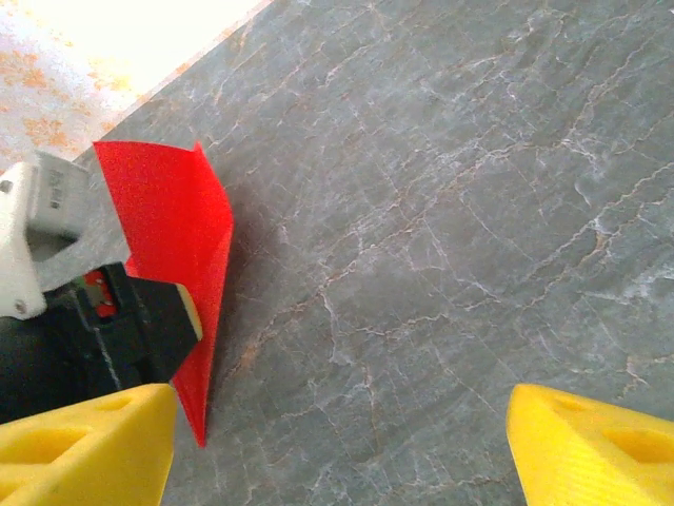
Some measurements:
Question: Camera distance of pixel column 389, row 42? Tell me briefly.
Answer: Maybe 28.7 centimeters.

Question: Say how far pixel column 352, row 285 is from pixel column 389, row 42. Tell me briefly.
Answer: Around 17.7 centimeters, point to point.

Question: What's the spatial distance between pixel column 275, row 118 and pixel column 325, row 374? Tell me briefly.
Answer: Looks like 20.7 centimeters.

Question: For this image, determine the depth of pixel column 275, row 118. Tell me briefly.
Answer: It's roughly 32.7 centimeters from the lens.

Question: depth from camera for pixel column 325, row 374
Tell me briefly.
Answer: It's 21.7 centimeters away.

